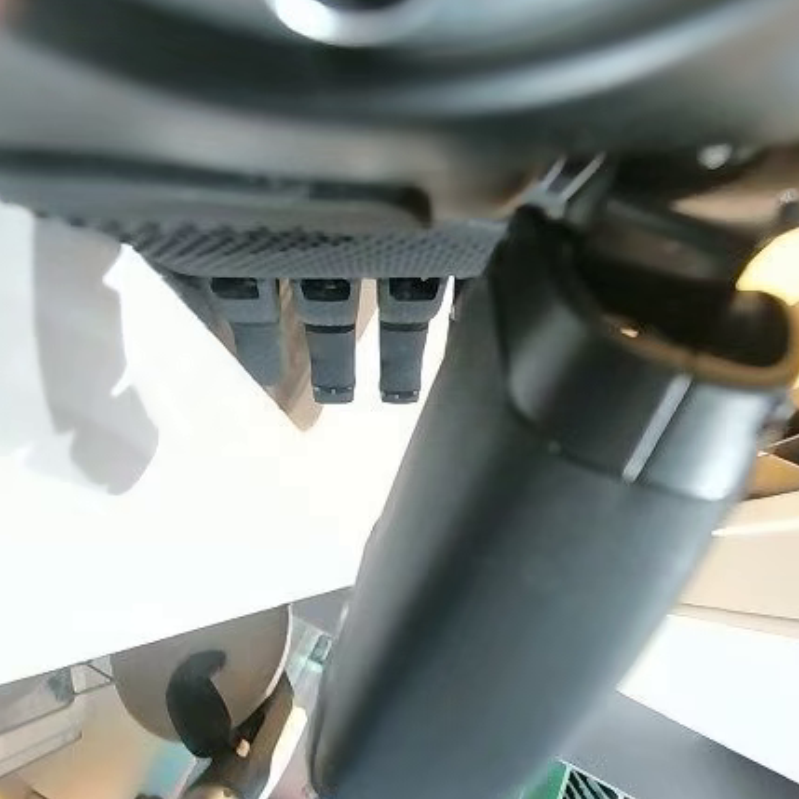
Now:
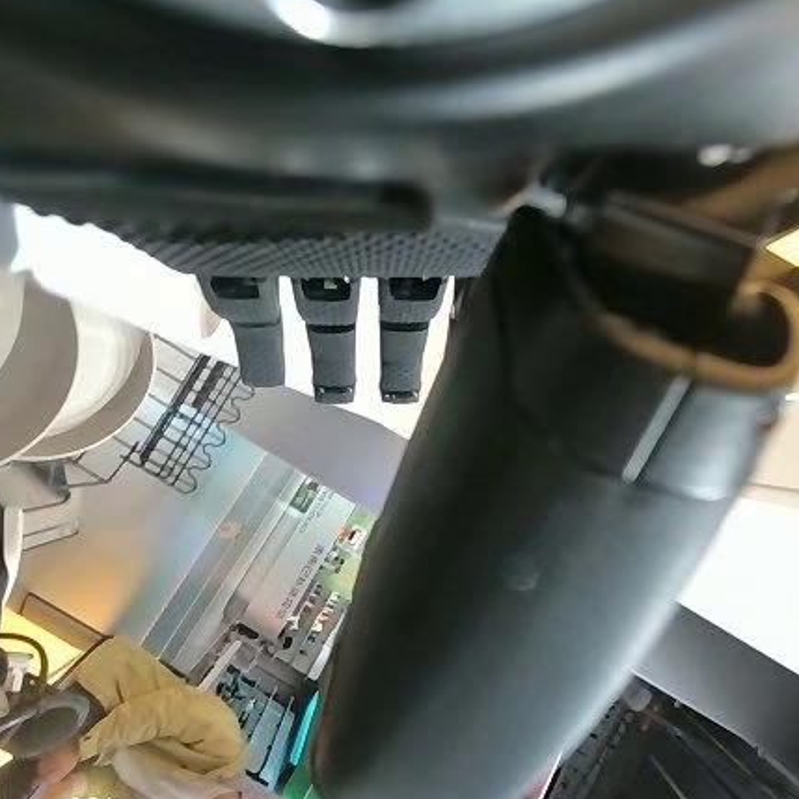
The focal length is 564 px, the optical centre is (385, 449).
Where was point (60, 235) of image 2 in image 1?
[99, 500]
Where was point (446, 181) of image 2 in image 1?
on the gripper
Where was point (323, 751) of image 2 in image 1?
on the gripper
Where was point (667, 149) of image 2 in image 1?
on the gripper
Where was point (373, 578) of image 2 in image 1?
on the gripper
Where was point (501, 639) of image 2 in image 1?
on the gripper
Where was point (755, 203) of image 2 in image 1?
on the gripper
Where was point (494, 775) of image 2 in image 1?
on the gripper
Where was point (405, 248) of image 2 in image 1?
on the gripper
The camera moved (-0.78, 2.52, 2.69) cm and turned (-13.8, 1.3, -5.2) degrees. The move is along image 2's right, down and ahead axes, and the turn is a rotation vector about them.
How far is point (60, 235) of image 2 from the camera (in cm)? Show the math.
In image 1: (99, 500)
Lens distortion: small
Corrected for the turn = (99, 500) rotated by (13.8, -1.3, 5.2) degrees = (82, 336)
Disparity in y = 336 - 235 = 101 px
Pixels from centre = 336 - 449 = -113 px
Depth = (focal length * move down - pixels from centre * move ahead) / disparity = (564 * 2.52 - (-113) * 2.69) / 101 = (1421.28 - (-303.97)) / 101 = 1725.25 / 101 = 17.1 cm
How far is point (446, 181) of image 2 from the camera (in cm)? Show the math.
In image 1: it moves with the camera, so can't triangulate
Depth: about 5.6 cm
